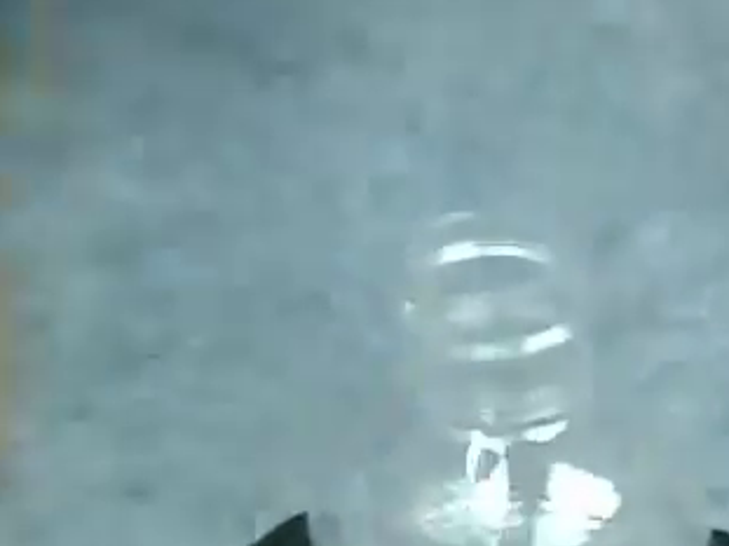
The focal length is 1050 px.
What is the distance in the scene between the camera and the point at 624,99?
8.05 inches

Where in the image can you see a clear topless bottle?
(491, 434)

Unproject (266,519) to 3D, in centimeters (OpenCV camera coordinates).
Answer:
(-2.1, 5.2, 22.7)

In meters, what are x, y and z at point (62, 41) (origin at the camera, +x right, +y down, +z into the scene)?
(-0.055, -0.043, 0.215)

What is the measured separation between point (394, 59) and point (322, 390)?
2.66 inches

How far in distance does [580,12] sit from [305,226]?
0.221 feet

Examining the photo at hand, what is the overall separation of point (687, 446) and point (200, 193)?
112 mm

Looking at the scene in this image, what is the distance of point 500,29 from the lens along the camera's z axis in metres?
0.206

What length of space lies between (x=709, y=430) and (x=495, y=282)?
0.056 m

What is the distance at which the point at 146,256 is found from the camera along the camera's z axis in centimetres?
22.0

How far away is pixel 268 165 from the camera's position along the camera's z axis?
0.214 meters

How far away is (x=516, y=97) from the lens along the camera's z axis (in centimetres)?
20.7

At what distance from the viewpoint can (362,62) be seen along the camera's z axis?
20.9 centimetres

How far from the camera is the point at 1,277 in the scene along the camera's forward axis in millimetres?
224

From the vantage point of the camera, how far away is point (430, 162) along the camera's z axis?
0.690 ft
